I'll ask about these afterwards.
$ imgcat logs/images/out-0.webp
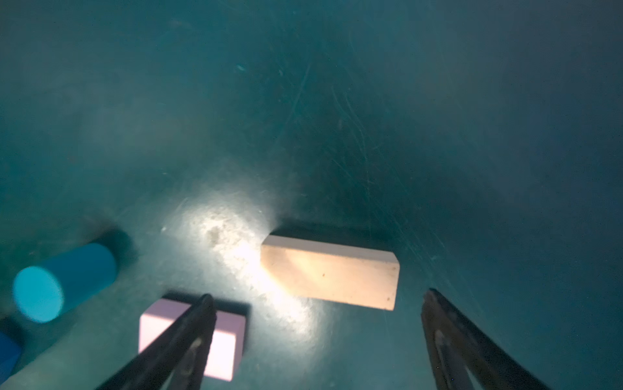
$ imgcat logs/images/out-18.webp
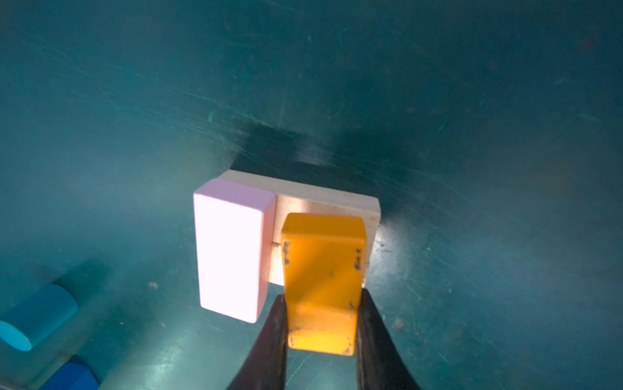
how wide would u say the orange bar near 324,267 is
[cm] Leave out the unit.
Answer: 3
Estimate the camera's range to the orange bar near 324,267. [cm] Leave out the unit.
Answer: 7
